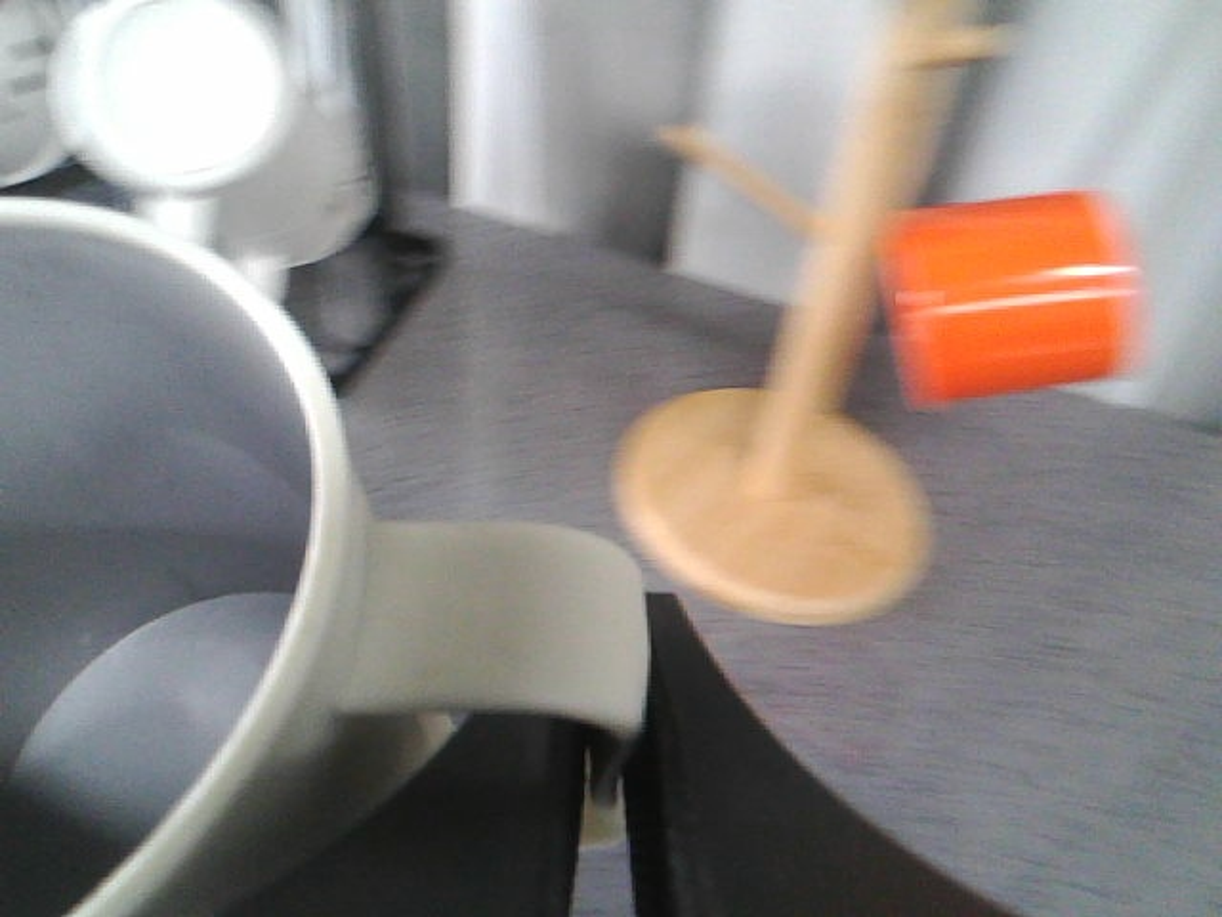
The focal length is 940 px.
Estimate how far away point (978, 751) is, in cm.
35.4
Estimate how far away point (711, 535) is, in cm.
39.9
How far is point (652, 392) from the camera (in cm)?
47.4
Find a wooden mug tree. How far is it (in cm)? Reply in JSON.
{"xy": [770, 501], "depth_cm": 41.8}
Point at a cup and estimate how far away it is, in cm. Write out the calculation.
Position in the image: (1012, 297)
Endpoints: (999, 202), (1028, 387)
Span in the image = √((1028 - 999)² + (387 - 202)²) = 187 px
True span ≈ 6.5 cm
Distance = focal length · true span / span in the image = 940 · 6.5 / 187 = 32.7 cm
